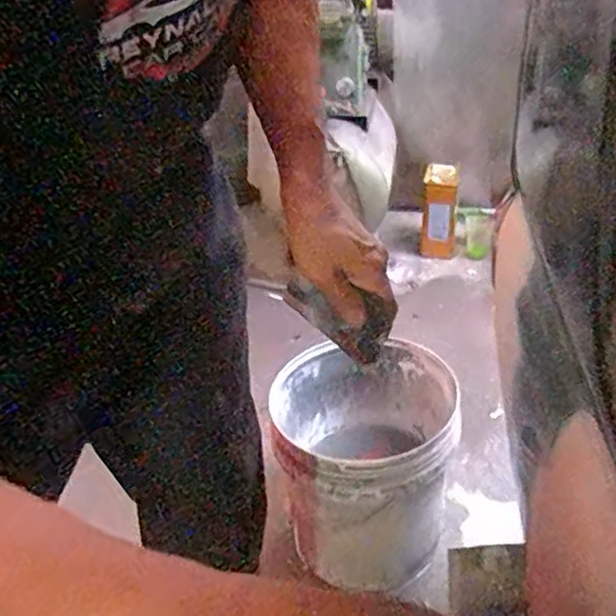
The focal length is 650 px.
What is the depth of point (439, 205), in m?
1.937
